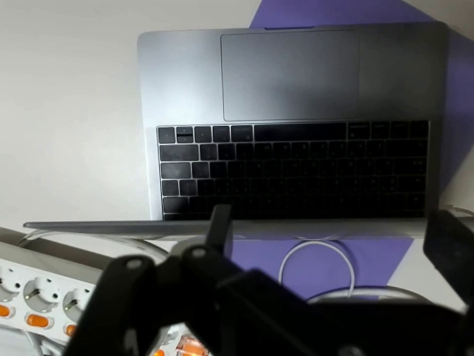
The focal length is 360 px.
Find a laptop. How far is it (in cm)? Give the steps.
Position in the image: (293, 112)
Edges: (144, 128), (441, 119)
Apparent span = √((441 - 144)² + (128 - 119)²) = 297 px
Actual span ≈ 30.4 cm
Distance from the camera = focal length × actual span / apparent span = 360 × 30.4 / 297 = 36.8 cm
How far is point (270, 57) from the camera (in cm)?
36.1
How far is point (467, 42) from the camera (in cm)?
35.8
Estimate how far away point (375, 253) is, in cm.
39.7
